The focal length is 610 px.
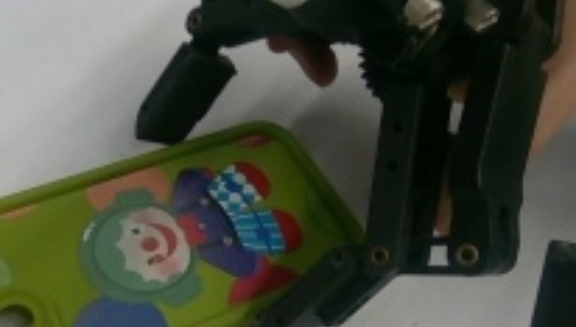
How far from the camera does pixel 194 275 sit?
198 mm

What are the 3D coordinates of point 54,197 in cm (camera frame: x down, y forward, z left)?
(1.1, 20.5, 8.2)

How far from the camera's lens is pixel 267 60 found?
294mm

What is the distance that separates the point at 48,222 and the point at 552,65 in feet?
0.53

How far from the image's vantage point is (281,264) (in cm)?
20.9

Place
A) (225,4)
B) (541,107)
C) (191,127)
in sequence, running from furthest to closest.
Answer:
(191,127), (225,4), (541,107)

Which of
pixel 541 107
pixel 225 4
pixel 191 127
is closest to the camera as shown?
pixel 541 107

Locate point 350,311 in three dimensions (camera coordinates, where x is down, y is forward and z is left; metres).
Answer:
(0.044, 0.183, -0.018)

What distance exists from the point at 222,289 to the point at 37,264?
0.06 m

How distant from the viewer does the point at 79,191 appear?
20.8 centimetres

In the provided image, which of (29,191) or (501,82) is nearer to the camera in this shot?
(501,82)

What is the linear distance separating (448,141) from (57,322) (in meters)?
0.13

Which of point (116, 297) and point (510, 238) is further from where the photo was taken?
point (116, 297)

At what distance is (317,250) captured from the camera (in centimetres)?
21.7

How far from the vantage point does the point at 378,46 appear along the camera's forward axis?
17.1cm

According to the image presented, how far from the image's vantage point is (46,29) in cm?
27.5

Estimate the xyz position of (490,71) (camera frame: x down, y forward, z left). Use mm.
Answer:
(-22, 160, -48)

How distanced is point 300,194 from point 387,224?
0.218 ft

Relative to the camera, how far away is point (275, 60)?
0.29 meters

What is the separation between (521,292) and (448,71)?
11.1 centimetres

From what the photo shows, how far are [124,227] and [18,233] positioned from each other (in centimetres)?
3.6

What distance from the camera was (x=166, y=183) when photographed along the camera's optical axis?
0.22 metres
